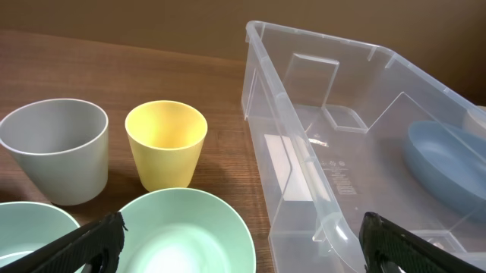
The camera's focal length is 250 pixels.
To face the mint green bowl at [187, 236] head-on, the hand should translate 5.4 centimetres left and 12.2 centimetres down.
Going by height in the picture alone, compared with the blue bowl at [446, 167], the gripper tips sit lower.
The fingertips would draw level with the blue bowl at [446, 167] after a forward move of 21.2 centimetres.
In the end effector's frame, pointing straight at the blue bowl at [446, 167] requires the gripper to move down.
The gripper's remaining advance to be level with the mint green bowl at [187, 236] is 10.3 centimetres.
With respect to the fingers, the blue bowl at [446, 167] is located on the right.
